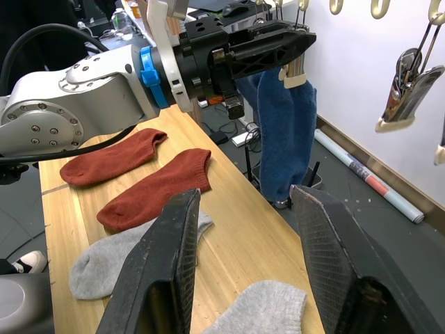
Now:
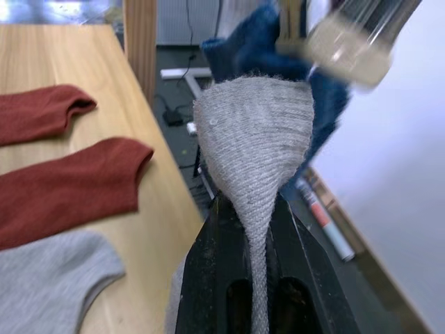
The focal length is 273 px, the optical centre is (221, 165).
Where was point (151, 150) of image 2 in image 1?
[209, 151]
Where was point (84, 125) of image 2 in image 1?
[163, 149]
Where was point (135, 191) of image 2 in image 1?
[206, 177]
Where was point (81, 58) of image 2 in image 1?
hidden
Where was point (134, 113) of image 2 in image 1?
[192, 133]
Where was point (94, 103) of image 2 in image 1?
[165, 134]
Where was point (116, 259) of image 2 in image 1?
[205, 215]
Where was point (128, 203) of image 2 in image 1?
[203, 185]
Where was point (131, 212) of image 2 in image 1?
[206, 190]
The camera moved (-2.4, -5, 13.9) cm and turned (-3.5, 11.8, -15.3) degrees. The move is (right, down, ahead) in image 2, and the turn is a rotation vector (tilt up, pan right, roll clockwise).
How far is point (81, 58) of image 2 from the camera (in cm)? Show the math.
Match in image 1: hidden, so can't triangulate
Estimated depth ≈ 41.5 cm
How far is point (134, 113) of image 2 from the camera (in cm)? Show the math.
Match in image 1: (192, 133)
Lens distortion: small
With the camera's turn undone = (192, 133) rotated by (3.5, -11.8, 15.3) degrees = (146, 100)
Disparity in y = 100 - 113 = -13 px
Pixels from centre = 100 - 165 = -65 px
Depth = (focal length * move down - pixels from centre * move ahead) / disparity = (273 * (-5) - (-65) * 13.9) / (-13) = (-1365 - (-903.5)) / (-13) = -461.5 / (-13) = 35.5 cm
